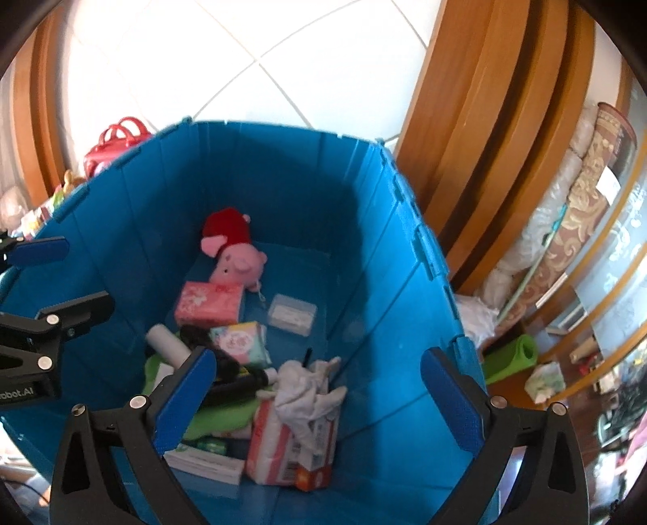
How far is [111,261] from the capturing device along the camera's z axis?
0.757ft

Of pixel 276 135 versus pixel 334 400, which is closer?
pixel 334 400

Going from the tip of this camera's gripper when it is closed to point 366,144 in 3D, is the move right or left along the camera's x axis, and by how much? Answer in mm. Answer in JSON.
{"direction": "right", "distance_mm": 77}

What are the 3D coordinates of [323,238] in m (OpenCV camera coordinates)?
(0.007, -0.069, 0.513)

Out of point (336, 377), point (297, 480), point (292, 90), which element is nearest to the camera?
point (297, 480)

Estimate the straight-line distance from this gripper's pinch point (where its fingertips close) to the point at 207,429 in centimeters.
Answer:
26.3

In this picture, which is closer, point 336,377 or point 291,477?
point 291,477

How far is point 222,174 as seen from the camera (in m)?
0.430

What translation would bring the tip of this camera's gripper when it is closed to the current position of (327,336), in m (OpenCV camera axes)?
(0.011, 0.068, 0.260)

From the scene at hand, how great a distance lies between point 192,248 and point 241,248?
0.102m

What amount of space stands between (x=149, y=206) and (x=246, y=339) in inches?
9.65

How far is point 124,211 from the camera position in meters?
0.240

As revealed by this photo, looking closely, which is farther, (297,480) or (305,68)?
(305,68)

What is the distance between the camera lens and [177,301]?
401mm

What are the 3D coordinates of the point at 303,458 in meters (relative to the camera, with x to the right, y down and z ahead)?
(-0.020, 0.229, 0.239)

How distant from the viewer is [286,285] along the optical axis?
45.6cm

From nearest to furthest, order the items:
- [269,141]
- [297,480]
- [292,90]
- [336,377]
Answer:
[297,480] → [336,377] → [269,141] → [292,90]

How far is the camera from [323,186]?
43.7 centimetres

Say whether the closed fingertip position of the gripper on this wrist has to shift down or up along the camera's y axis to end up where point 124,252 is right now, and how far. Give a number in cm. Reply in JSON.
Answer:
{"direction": "up", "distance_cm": 6.2}

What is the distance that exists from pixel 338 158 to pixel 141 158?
12.43 inches

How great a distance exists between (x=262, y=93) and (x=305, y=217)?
36.2 cm

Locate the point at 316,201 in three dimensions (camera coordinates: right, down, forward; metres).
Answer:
(-0.006, -0.134, 0.460)

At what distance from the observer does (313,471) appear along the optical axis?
0.232 m

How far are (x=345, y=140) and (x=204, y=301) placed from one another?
0.359 metres

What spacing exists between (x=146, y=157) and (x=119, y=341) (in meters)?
0.257

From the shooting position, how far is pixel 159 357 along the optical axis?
315 mm

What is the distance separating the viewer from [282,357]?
35.7 centimetres
